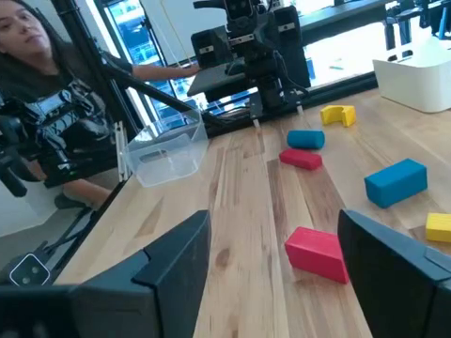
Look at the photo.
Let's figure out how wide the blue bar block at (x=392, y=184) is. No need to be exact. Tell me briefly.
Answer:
Around 4 centimeters across.
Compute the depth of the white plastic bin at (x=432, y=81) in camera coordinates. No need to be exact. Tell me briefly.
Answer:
About 47 centimeters from the camera.
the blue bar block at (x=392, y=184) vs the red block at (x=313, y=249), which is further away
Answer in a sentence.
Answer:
The more distant is the blue bar block.
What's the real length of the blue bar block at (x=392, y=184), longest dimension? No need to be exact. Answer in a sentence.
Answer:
I'd guess 7 centimeters.
